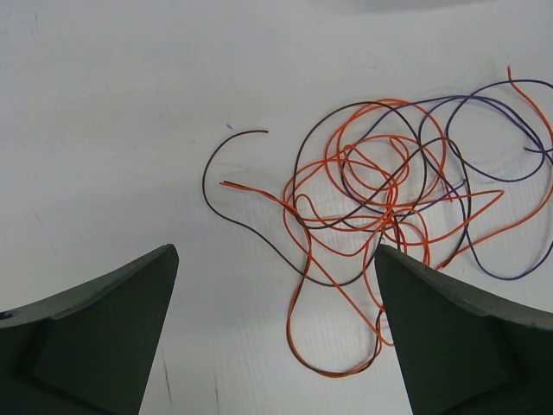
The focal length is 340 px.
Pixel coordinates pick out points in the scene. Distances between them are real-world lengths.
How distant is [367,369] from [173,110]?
10.99 inches

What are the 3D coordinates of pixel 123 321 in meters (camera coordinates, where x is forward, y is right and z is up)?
(0.100, -0.046, -0.032)

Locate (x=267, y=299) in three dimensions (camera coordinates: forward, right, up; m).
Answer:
(0.290, -0.009, -0.074)

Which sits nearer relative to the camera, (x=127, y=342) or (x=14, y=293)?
(x=127, y=342)

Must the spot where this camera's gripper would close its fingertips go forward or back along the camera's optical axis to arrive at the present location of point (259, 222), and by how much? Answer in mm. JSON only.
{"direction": "forward", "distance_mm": 141}

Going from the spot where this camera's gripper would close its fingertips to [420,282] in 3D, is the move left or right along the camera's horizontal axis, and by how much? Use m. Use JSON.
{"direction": "right", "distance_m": 0.045}

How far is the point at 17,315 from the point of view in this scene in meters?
0.075

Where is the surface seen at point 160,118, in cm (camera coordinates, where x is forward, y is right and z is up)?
(29.3, -10.3, 8.2)

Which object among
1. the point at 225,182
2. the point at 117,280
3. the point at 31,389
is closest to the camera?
the point at 31,389

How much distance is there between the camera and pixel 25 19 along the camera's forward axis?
0.296 meters

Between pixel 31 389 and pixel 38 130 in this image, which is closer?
pixel 31 389

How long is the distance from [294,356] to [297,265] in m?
0.078

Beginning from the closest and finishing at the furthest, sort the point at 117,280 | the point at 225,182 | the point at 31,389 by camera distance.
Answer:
the point at 31,389 → the point at 117,280 → the point at 225,182

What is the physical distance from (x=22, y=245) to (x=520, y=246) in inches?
17.05

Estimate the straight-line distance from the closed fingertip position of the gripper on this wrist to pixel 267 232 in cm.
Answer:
14.1

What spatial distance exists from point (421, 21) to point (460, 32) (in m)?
0.036

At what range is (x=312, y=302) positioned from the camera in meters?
0.290

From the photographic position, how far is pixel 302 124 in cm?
29.1

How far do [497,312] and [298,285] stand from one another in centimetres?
22.2

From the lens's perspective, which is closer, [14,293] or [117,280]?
[117,280]

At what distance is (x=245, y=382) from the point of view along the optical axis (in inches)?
11.41

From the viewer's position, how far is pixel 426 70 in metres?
0.291

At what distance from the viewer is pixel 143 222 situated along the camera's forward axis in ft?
0.957

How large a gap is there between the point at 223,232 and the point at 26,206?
175 millimetres

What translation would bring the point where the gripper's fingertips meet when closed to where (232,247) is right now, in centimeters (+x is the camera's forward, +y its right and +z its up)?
(14.1, -3.8, -1.3)

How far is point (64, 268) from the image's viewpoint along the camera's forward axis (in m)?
0.292

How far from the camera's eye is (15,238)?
0.293 meters
